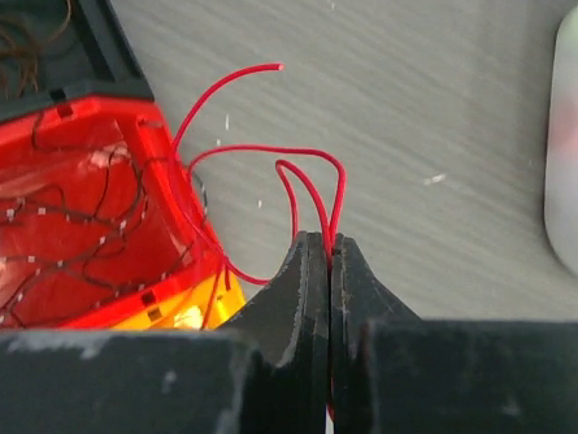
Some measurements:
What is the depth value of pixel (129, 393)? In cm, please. 3.3
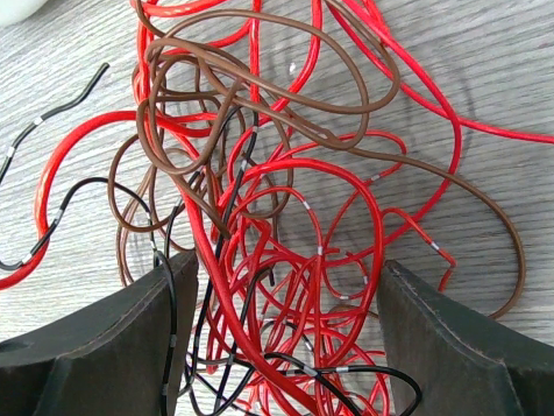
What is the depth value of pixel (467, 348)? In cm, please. 7.5
